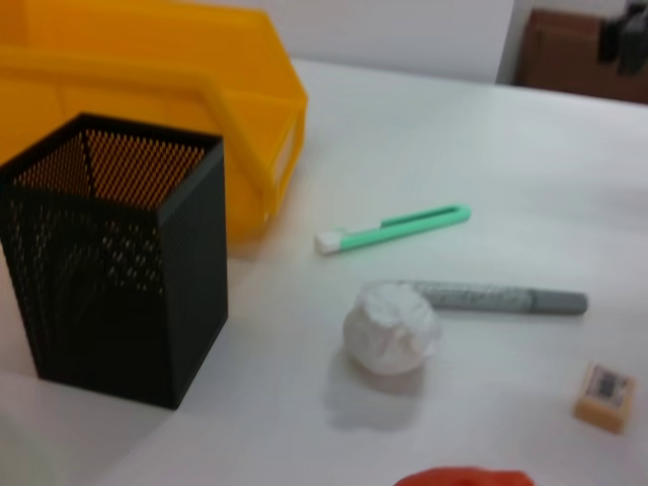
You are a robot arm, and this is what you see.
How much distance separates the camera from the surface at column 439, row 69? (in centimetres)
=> 73.0cm.
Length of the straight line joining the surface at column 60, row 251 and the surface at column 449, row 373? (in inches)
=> 7.6in.
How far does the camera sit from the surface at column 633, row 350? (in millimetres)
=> 340mm.
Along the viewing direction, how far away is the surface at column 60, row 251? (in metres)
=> 0.246m.
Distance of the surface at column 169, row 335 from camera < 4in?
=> No.
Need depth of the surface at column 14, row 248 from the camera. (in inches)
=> 9.8in.
